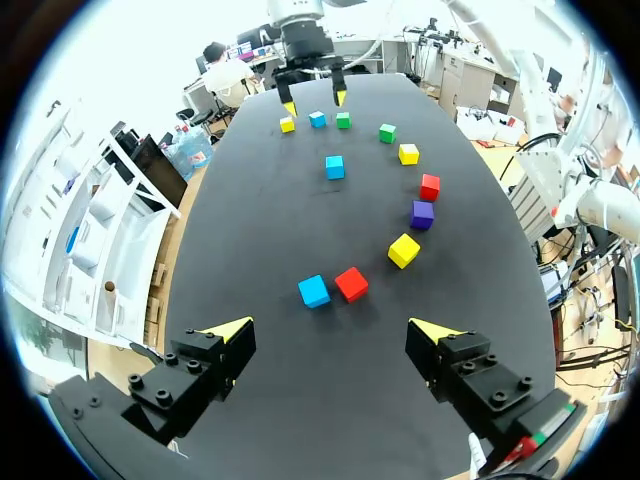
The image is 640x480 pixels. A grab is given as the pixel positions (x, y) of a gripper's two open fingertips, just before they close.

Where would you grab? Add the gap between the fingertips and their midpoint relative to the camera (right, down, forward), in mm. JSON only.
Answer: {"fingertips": [[308, 268], [325, 322]], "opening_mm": 80, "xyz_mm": [-18, 66, 273]}

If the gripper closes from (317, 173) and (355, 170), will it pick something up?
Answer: Yes

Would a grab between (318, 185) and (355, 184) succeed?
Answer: No

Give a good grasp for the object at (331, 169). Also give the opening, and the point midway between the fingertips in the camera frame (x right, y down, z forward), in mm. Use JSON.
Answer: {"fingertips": [[322, 172], [349, 169]], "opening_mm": 50, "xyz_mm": [12, -137, 375]}

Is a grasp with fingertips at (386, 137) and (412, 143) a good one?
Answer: No

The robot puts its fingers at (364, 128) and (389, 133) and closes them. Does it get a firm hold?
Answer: No

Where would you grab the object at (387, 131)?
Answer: [[376, 134], [399, 140]]

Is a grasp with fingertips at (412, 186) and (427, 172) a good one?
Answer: No

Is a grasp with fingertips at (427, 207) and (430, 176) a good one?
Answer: Yes

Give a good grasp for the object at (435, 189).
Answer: [[414, 187], [441, 194]]

